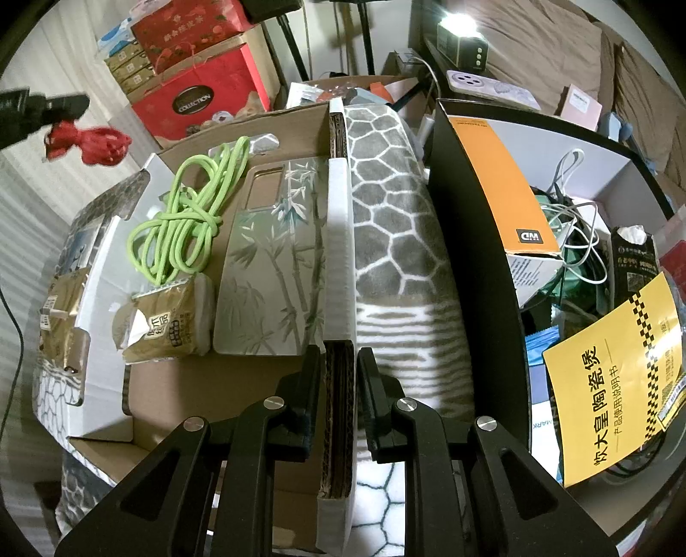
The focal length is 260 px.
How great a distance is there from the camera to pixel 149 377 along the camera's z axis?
0.15 m

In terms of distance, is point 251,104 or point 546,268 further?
point 251,104

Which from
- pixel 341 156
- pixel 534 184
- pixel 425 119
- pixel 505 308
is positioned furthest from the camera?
pixel 425 119

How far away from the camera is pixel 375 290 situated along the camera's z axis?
15.9 cm

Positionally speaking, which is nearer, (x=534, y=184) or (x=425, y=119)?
(x=534, y=184)

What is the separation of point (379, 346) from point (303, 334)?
43 millimetres

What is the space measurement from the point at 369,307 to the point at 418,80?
68.4 centimetres

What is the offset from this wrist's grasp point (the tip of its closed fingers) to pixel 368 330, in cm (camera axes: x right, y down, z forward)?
(1.7, -1.1, 2.0)

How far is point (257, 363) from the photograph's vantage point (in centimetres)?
14.1

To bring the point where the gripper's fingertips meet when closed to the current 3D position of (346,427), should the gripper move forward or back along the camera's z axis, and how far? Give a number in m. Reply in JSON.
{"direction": "back", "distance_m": 0.054}

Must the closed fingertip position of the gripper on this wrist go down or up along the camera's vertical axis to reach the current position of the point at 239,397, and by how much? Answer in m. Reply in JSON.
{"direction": "down", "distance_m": 0.028}

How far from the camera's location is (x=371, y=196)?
0.625ft

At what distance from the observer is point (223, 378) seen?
0.462 feet

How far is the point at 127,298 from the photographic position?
0.16 meters

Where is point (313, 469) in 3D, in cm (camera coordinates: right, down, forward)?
(-1.2, 9.8, 11.5)

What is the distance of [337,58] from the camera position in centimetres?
72.5

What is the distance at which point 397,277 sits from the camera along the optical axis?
0.16m

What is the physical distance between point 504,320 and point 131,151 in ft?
2.89

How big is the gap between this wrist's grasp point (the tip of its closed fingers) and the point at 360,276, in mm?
56

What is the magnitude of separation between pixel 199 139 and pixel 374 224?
0.17m

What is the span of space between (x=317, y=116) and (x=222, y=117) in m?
0.54

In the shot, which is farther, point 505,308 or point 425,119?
point 425,119

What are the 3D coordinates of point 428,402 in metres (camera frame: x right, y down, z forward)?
(0.049, 0.063, 0.125)

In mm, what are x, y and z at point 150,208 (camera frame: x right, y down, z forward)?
(-163, -67, 183)

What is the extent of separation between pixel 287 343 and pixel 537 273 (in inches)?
5.45

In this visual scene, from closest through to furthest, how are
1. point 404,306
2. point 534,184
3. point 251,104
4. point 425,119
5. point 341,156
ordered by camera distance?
1. point 341,156
2. point 404,306
3. point 534,184
4. point 425,119
5. point 251,104

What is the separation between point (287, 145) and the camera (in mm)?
194
